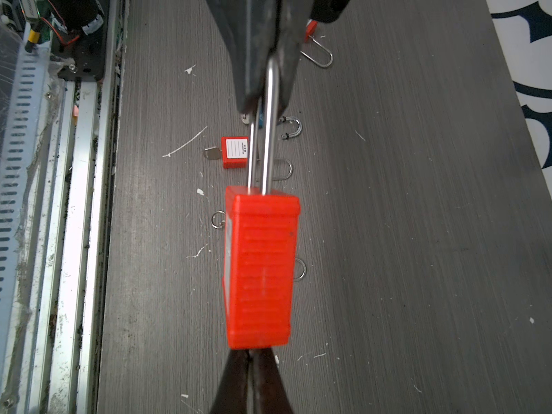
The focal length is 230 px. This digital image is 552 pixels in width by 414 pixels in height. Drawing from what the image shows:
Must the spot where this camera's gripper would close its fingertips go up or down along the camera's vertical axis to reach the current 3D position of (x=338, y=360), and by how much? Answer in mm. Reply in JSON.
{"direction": "down", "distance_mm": 135}

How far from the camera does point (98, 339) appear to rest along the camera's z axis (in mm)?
261

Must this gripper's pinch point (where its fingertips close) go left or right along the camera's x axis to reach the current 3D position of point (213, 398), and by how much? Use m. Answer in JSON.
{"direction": "left", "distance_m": 0.064}

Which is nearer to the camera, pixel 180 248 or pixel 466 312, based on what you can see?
pixel 180 248

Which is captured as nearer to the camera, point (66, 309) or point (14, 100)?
point (66, 309)

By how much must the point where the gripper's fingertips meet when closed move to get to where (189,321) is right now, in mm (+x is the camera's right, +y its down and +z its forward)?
(-97, 83, 187)

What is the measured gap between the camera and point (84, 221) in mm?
277

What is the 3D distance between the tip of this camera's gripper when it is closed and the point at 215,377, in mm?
237

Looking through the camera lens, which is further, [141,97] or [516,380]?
[516,380]

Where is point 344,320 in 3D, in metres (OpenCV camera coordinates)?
(0.089, 0.144, 0.324)

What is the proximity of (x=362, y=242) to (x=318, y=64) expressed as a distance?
11.41 inches

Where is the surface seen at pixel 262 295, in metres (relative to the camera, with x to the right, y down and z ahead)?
(-0.004, 0.024, 0.067)

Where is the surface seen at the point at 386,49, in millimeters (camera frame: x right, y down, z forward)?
(201, -272, 457)

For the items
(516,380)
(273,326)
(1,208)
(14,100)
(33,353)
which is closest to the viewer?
(273,326)

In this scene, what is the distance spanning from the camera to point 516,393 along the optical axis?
35.6 centimetres

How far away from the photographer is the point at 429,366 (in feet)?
1.102

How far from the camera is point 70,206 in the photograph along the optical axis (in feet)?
0.905

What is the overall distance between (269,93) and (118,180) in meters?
0.314

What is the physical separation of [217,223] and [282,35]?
0.270 meters

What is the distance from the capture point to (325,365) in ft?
1.000

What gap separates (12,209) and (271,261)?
0.382 m

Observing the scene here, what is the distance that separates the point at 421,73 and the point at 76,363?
2.209ft

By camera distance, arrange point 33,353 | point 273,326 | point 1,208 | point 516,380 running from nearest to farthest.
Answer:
point 273,326, point 33,353, point 1,208, point 516,380

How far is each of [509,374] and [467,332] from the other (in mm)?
75

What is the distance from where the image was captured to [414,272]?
36.4 centimetres

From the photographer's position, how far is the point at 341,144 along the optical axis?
38.7 cm

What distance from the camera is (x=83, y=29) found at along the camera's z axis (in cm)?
31.4
